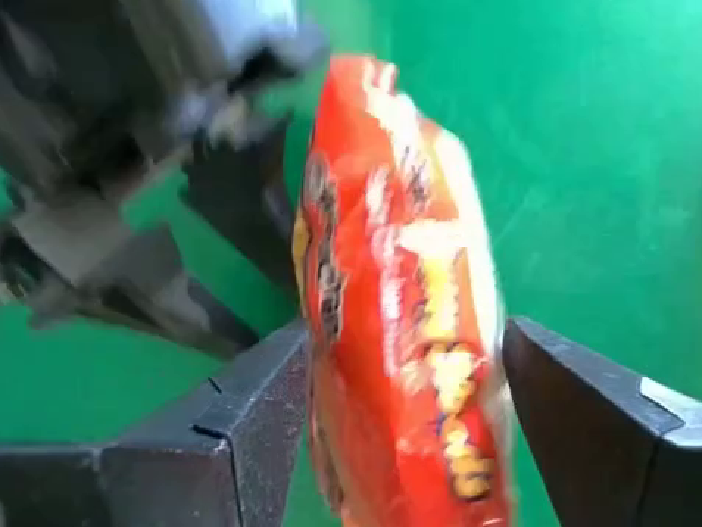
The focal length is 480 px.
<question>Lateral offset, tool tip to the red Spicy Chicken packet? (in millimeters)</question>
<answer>left by 6 mm</answer>
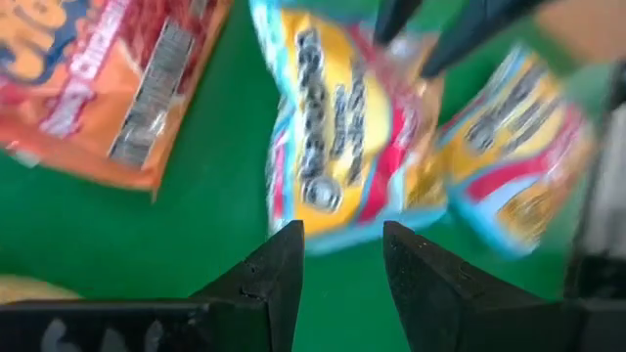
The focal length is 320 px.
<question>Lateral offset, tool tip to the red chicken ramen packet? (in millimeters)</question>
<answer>left by 101 mm</answer>
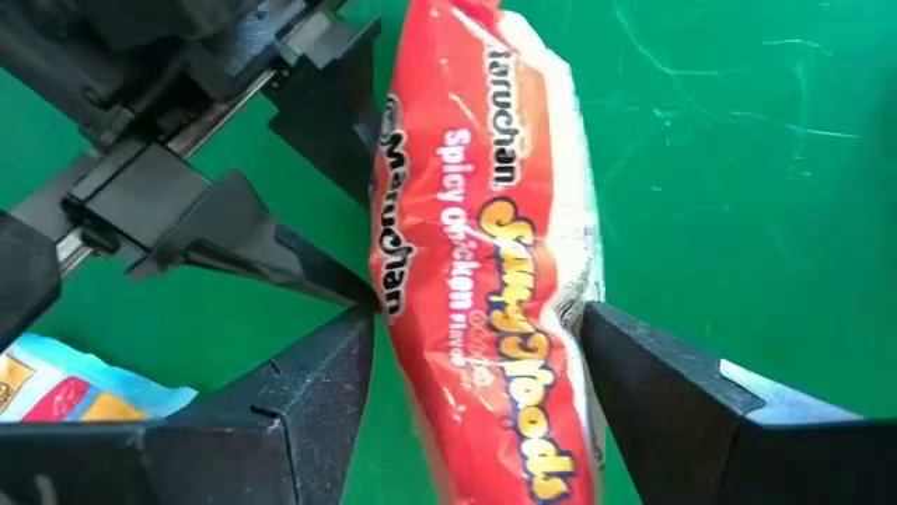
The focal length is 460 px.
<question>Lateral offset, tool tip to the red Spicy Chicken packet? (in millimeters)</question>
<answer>left by 2 mm</answer>
